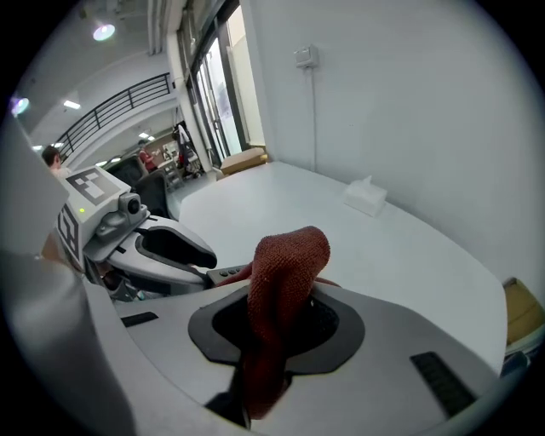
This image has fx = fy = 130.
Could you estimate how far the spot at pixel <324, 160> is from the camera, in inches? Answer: Roughly 21.7 in from the viewpoint.
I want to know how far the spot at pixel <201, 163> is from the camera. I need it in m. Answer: The camera is 3.415 m from the spot at pixel <201, 163>.
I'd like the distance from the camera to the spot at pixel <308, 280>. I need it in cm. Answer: That's 7.0 cm.
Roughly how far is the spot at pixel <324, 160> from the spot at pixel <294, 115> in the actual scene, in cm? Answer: Estimated: 27.1 cm.
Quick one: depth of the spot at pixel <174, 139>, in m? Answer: Close to 2.848 m.
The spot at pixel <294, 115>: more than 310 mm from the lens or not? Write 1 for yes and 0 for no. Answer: 1
